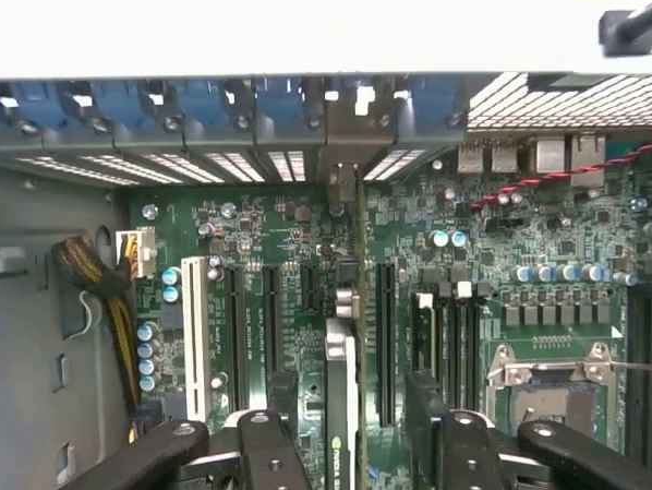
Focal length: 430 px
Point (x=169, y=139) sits 0.123 m from the camera.
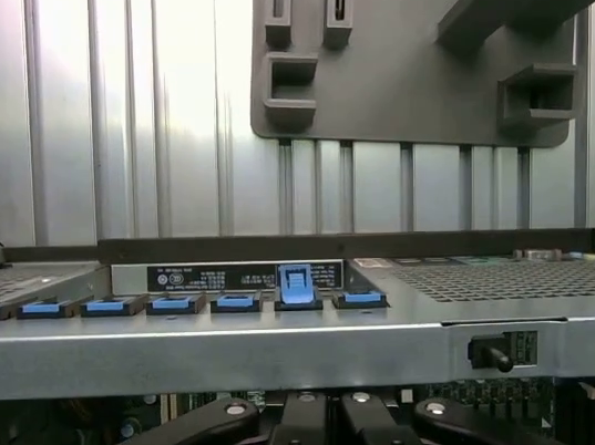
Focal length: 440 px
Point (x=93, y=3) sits 0.277 m from the camera.
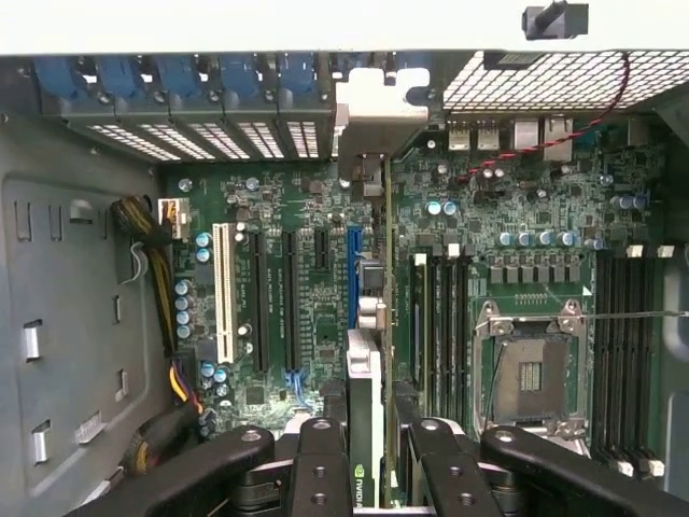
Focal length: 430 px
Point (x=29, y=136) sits 0.149 m from the camera.
